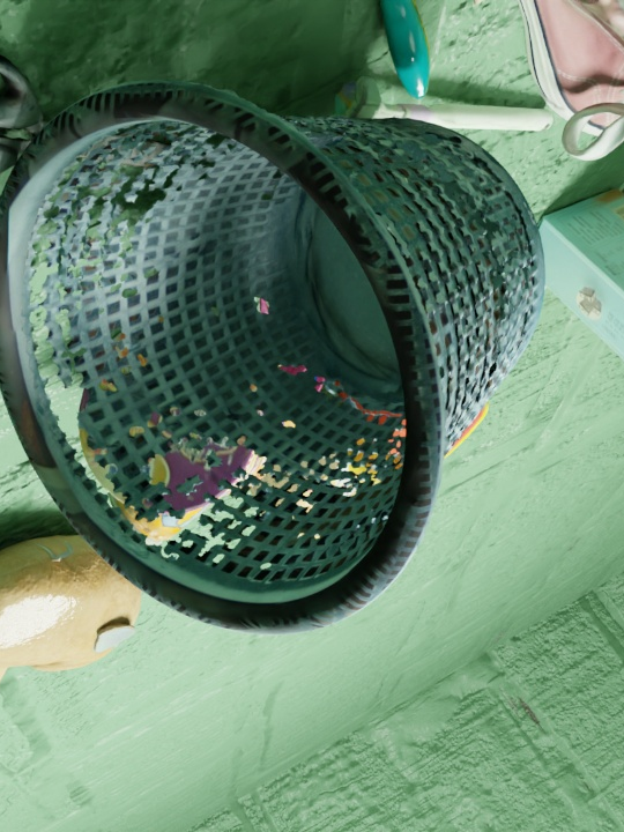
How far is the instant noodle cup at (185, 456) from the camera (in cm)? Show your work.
Opposite edges: (79, 403), (264, 466)
Actual size parallel to the image plane: about 11.7 cm
Apparent size = sqrt((264 - 79)^2 + (466 - 403)^2) = 195 px
Focal length: about 1060 px
Distance from the camera = focal length * actual size / apparent size = 1060 * 11.7 / 195 = 63.6 cm
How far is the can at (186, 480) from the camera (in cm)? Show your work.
Opposite edges: (85, 448), (265, 464)
Actual size parallel to the image plane: about 12.4 cm
Apparent size = sqrt((265 - 85)^2 + (464 - 448)^2) = 181 px
Distance from the camera = focal length * actual size / apparent size = 1060 * 12.4 / 181 = 72.6 cm
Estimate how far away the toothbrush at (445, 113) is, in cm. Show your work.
Opposite edges: (338, 94), (553, 122)
Actual size parallel to the image plane: about 12.0 cm
Apparent size = sqrt((553 - 338)^2 + (122 - 94)^2) = 217 px
Distance from the camera = focal length * actual size / apparent size = 1060 * 12.0 / 217 = 58.6 cm
